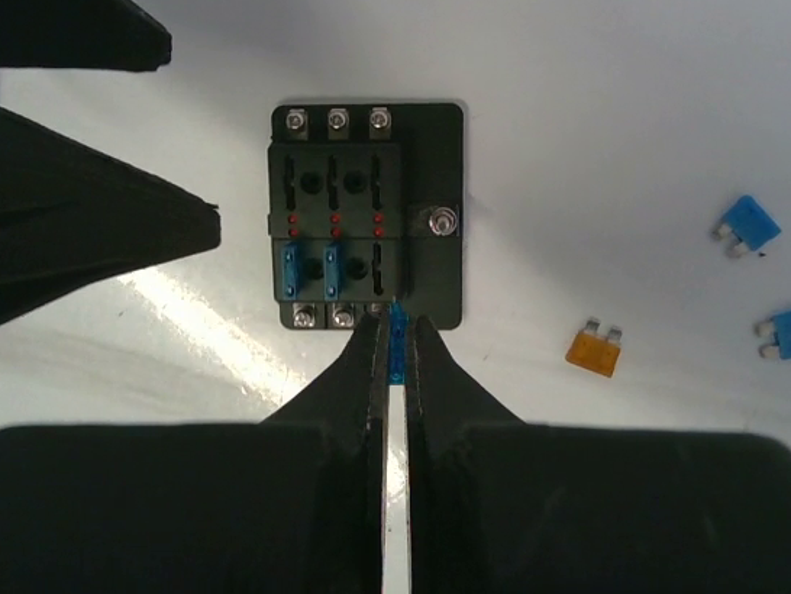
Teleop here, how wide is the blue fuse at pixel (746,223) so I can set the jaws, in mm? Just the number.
19

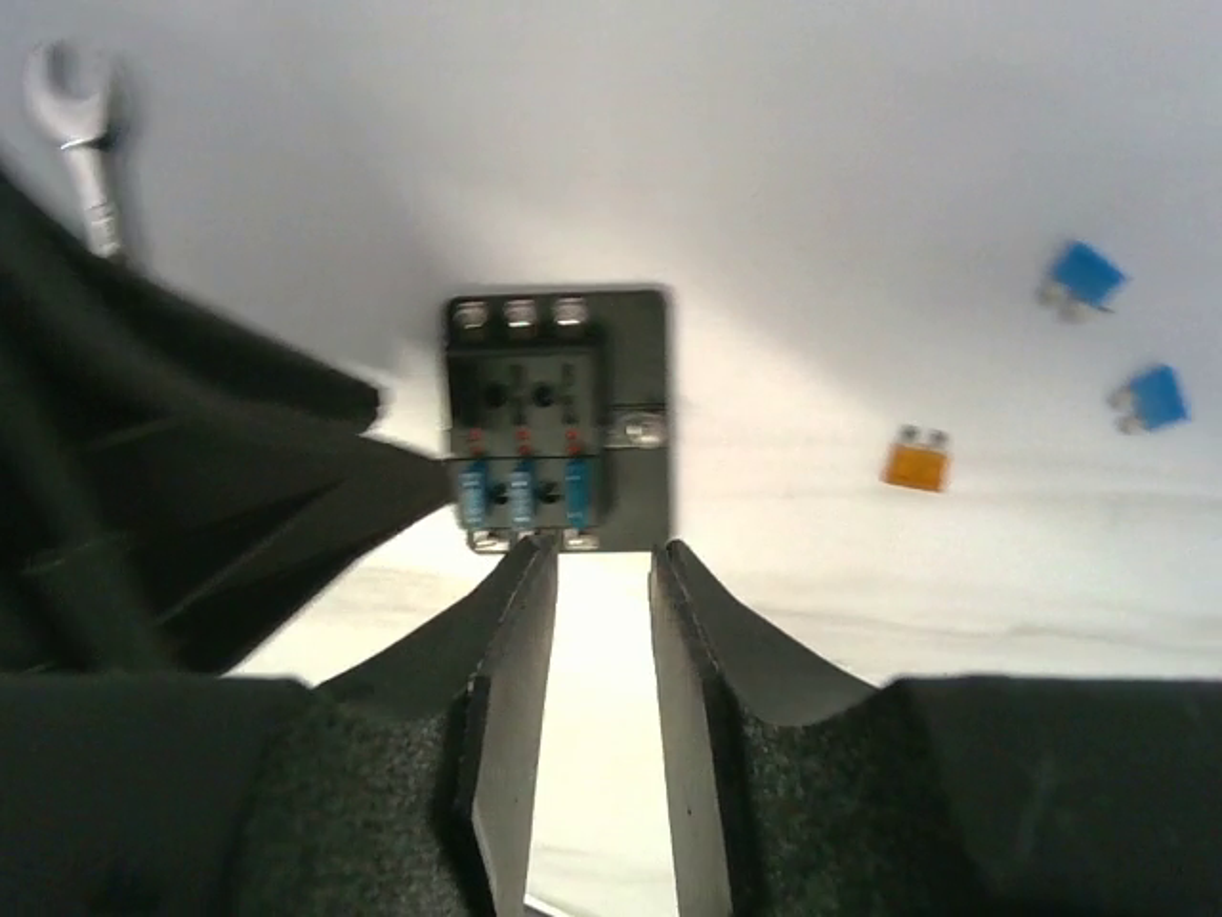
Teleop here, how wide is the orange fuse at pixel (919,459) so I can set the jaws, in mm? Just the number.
19

